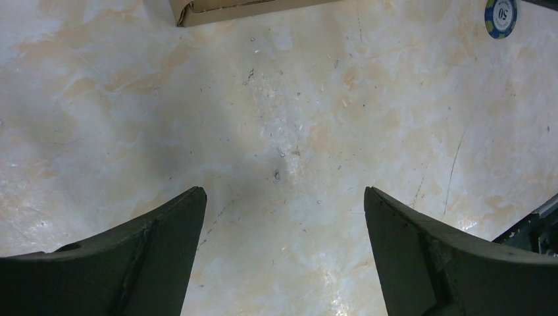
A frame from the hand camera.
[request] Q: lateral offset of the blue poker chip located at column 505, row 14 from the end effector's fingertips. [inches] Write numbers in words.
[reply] Right by eight inches
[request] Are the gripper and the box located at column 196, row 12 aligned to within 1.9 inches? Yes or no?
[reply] No
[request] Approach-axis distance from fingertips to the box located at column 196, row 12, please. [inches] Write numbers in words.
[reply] Two inches
